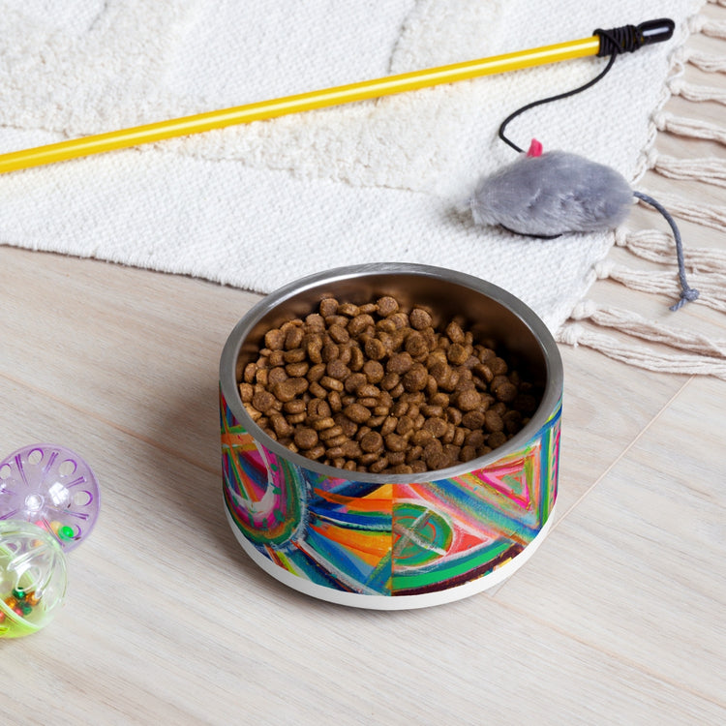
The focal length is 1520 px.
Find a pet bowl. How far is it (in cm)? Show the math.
Pixel: (397, 507)
Edge pixels: (266, 571), (548, 333)
Apparent span = √((548 - 266)² + (571 - 333)²) = 369 px
True span ≈ 14.9 cm
Depth = focal length · true span / apparent span = 1520 · 14.9 / 369 = 61.4 cm
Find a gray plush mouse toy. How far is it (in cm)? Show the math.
Pixel: (553, 195)
Edge pixels: (471, 196), (632, 195)
Apparent span = √((632 - 471)² + (196 - 195)²) = 161 px
True span ≈ 8.3 cm
Depth = focal length · true span / apparent span = 1520 · 8.3 / 161 = 78.4 cm
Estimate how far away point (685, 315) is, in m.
0.766
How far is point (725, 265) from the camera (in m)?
0.781
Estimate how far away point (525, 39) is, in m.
0.926
